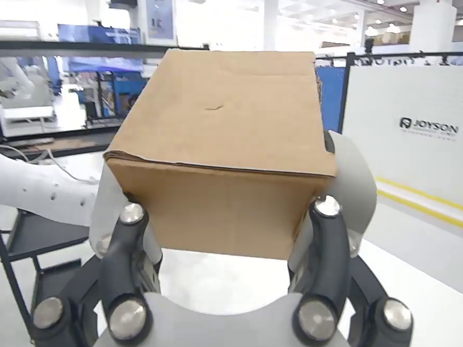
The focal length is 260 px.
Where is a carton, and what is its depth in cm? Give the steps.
Location: (220, 151)
Endpoints: (106, 152), (334, 156)
Size in pixels = sqrt((334 - 106)^2 + (156 - 152)^2) = 228 px
Actual size ≈ 7.8 cm
Distance = focal length * actual size / size in pixels = 260 * 7.8 / 228 = 8.9 cm
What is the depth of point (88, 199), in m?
0.422
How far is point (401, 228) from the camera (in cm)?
170.7
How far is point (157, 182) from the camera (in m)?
0.090
